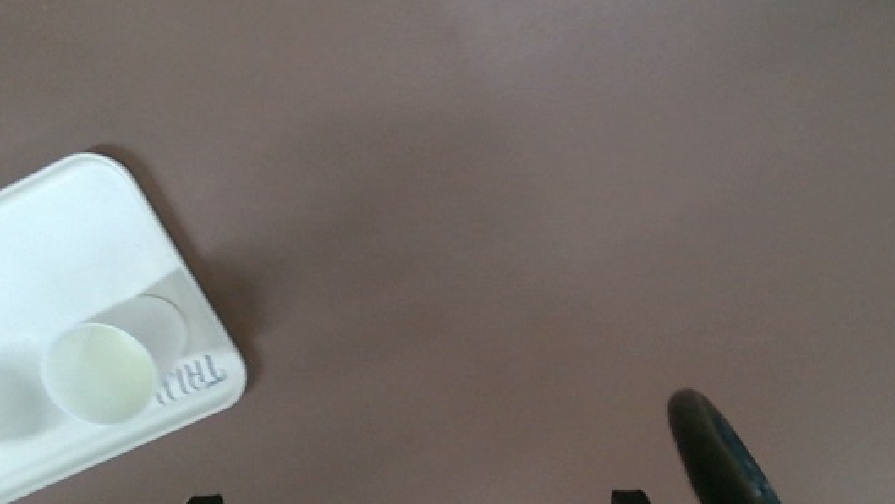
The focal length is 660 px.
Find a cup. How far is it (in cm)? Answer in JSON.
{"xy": [98, 371], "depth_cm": 44.0}
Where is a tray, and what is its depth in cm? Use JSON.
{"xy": [34, 244], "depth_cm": 48.7}
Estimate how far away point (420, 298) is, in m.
0.505
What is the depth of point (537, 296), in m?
0.505
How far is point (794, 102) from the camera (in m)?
0.463
